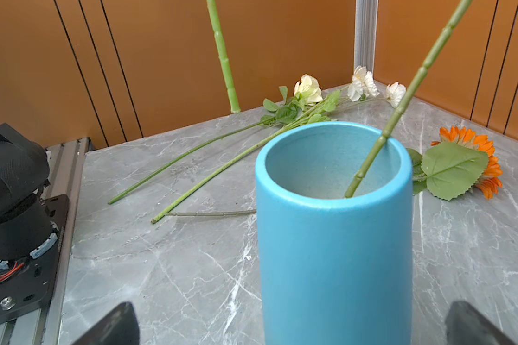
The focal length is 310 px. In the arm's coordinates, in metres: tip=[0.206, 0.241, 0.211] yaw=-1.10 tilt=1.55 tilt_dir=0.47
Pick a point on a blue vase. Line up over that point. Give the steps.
Blue vase: pixel (335, 243)
Going straight down, the gripper lands: below the image
Offset right in the image: about 0.019 m
Offset up in the image: about 0.028 m
Image right, in the arm's axes = (cos(yaw), sin(yaw)) = (cos(-1.10), sin(-1.10)) = (0.454, -0.891)
Image up, in the arm's axes = (-sin(yaw), cos(yaw)) = (0.891, 0.454)
Move = offset right * image right + offset up * image up = 0.019 * (0.454, -0.891) + 0.028 * (0.891, 0.454) = (0.034, -0.004) m
Target = tip + move = (0.206, 0.241) + (0.034, -0.004) = (0.240, 0.237) m
Distance to move = sqrt(0.034^2 + (-0.004)^2) = 0.034 m
Lined up already (within 0.02 m)? 0.034 >= 0.02, so no
